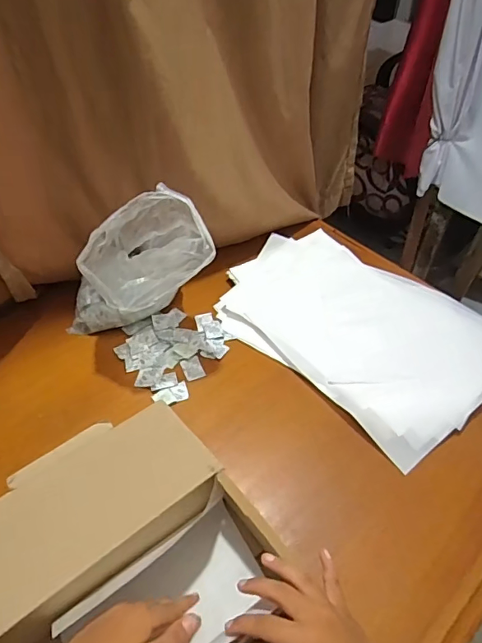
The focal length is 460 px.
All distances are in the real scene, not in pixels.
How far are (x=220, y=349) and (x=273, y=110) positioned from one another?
392mm

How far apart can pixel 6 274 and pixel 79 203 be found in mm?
147

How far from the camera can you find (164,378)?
0.696 metres

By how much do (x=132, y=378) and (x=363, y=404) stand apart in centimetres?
33.9

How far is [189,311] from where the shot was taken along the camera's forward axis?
0.789 m

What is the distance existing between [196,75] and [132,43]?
0.391 ft

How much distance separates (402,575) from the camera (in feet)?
1.743

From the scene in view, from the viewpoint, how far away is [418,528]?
0.572m

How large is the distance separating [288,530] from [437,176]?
0.813 metres

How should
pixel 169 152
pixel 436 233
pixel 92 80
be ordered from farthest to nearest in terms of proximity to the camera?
pixel 436 233, pixel 169 152, pixel 92 80

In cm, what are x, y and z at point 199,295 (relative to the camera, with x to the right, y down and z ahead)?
(-7.2, -4.5, 80.5)

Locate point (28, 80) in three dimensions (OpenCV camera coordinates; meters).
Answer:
(-0.258, -0.293, 0.563)

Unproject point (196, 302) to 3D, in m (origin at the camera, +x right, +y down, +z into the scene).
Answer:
(-0.077, -0.032, 0.797)

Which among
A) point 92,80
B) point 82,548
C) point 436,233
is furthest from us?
point 436,233

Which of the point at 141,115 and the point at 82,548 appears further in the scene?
the point at 141,115

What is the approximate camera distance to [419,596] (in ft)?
1.704

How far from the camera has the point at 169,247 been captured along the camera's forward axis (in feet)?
2.011

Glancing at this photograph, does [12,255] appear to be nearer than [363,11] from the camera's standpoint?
Yes

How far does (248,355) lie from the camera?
0.729m

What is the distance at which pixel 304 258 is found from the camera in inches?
33.54

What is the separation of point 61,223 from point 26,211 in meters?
0.053

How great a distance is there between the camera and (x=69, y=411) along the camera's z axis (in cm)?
66.8

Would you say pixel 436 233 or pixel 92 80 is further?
pixel 436 233
